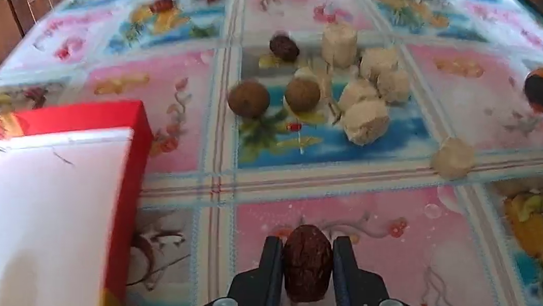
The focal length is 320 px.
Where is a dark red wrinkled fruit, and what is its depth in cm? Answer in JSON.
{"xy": [307, 252], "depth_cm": 11.5}
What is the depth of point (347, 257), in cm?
10.3
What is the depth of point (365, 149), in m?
0.187
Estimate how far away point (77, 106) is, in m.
0.160
